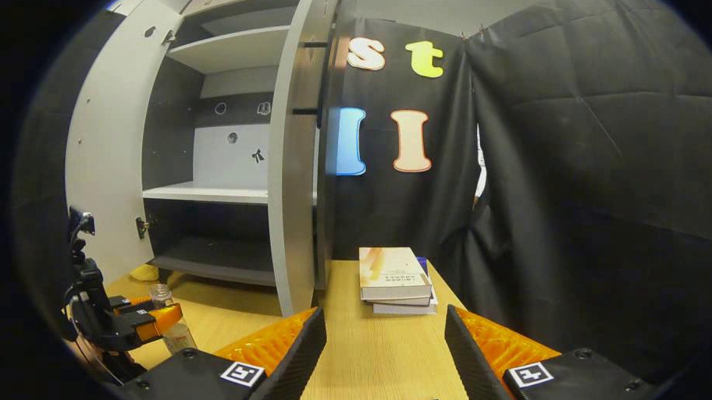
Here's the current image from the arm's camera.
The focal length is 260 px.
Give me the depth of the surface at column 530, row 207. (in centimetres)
It's about 65.5 centimetres away.
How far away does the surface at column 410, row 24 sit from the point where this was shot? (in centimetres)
Close to 99.9 centimetres.
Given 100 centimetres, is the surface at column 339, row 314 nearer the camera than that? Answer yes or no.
Yes
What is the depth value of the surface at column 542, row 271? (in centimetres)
It's 57.0 centimetres away.
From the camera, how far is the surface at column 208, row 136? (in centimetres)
Roughly 69.5 centimetres.
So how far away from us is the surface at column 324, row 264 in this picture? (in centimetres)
It's roughly 50.3 centimetres from the lens.
